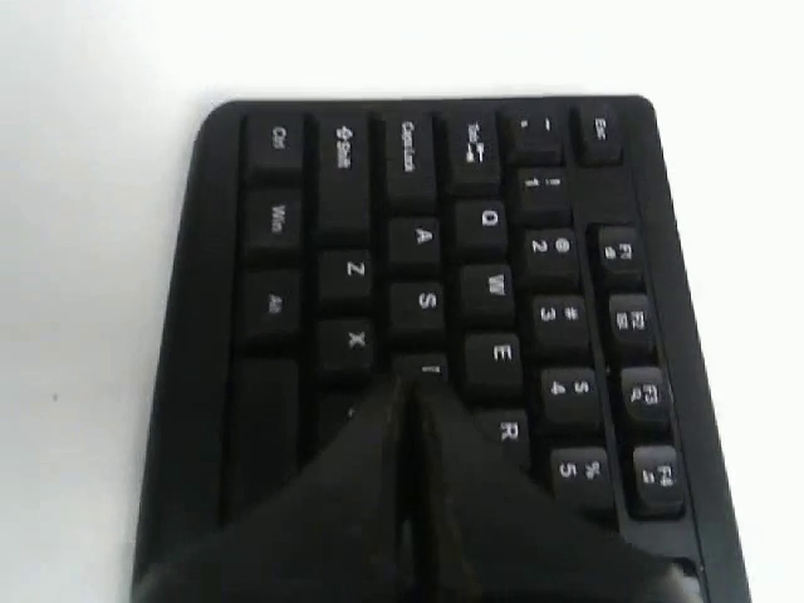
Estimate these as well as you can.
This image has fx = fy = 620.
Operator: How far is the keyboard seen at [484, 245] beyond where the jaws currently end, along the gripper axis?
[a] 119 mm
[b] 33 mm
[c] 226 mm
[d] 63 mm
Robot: [d]
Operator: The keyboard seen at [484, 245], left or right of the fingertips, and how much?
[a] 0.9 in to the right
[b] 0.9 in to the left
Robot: [a]
